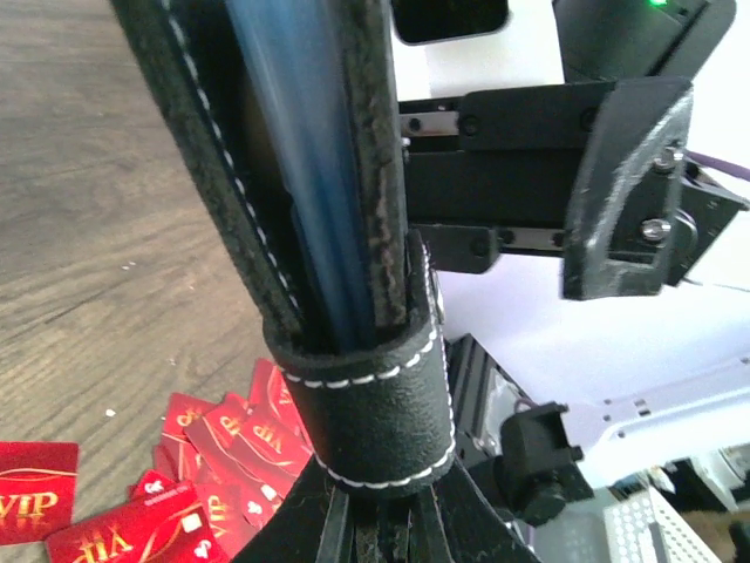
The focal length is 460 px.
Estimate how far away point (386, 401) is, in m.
0.06
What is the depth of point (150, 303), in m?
0.38
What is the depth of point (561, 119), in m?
0.15
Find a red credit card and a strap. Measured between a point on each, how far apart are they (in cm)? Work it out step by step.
Red credit card: at (38, 469), depth ~ 25.9 cm
Strap: at (376, 411), depth ~ 6.1 cm
Offset in the image plane ~ 21.4 cm
Depth offset = 25.9 - 6.1 = 19.8 cm
Total distance = sqrt(offset in the image plane**2 + depth offset**2) = sqrt(21.4**2 + 19.8**2) = 29.2 cm
